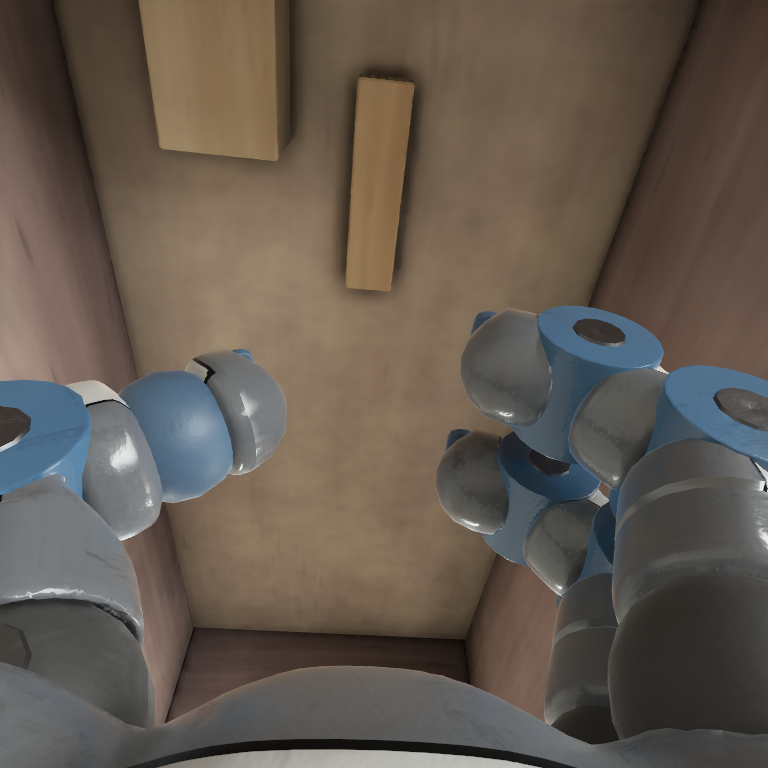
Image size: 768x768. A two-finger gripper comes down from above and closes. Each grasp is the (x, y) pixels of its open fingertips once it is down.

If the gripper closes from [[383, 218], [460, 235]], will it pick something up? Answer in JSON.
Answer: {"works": false, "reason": "finger_hits_object"}

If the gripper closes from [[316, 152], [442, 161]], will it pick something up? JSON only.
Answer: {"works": true}

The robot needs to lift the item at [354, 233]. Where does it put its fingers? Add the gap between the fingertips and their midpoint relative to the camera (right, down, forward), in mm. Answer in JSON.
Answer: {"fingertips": [[322, 184], [427, 194]], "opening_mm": 43, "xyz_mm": [-3, -79, 207]}

